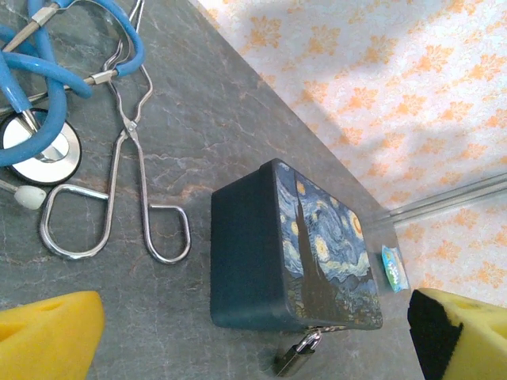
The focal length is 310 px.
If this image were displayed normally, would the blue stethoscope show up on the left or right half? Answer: left
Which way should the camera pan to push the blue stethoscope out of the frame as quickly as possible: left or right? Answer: right
